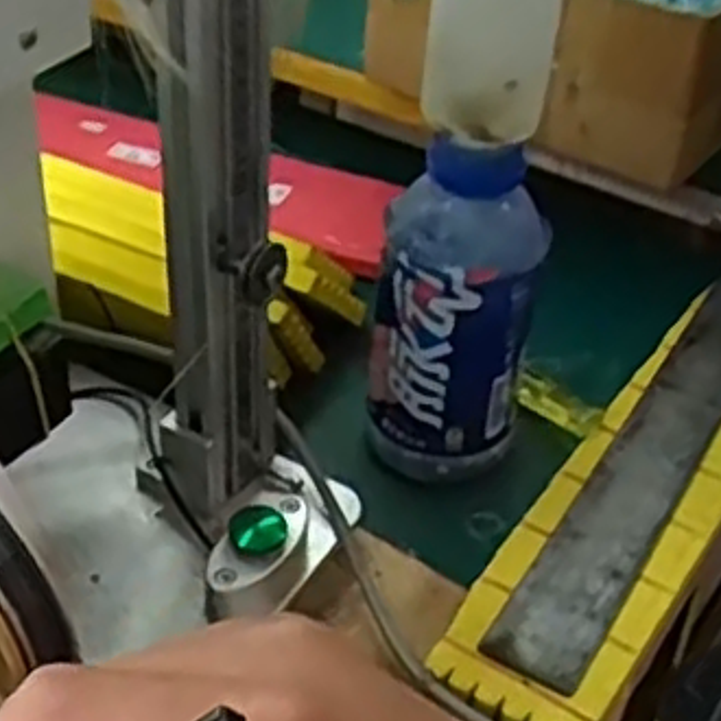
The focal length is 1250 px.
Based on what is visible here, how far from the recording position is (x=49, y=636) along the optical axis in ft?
0.998

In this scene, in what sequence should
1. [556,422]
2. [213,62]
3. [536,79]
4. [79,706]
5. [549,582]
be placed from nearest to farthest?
[79,706], [213,62], [536,79], [549,582], [556,422]

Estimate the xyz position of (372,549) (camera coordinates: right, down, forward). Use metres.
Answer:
(0.005, 0.082, 0.541)

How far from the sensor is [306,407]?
2.155ft

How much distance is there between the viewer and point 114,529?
52.5 cm

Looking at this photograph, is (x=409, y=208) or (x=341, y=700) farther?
(x=409, y=208)

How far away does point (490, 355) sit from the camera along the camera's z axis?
1.749 ft

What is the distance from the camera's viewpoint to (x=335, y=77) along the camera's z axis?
0.716m

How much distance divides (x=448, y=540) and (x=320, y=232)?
24.2 cm

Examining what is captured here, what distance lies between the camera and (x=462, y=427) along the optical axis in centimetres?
55.6

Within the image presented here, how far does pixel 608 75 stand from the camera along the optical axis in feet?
1.990

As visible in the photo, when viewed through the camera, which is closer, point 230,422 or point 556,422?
point 230,422

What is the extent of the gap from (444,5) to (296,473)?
204 millimetres

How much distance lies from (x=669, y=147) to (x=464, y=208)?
0.509 feet

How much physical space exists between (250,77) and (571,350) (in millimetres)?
280

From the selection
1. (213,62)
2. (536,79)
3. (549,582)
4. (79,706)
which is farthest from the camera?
(549,582)

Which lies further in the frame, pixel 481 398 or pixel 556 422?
pixel 556 422

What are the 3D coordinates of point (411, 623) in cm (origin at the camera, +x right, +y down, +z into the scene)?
(2.1, 10.8, 51.1)

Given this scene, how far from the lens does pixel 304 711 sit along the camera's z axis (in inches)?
9.70

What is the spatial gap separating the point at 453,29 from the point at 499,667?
245mm

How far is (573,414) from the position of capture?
59.7 centimetres

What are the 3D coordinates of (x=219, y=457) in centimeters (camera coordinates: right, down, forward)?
(-5.8, 4.0, 51.3)

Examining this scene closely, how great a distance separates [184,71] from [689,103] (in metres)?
0.288
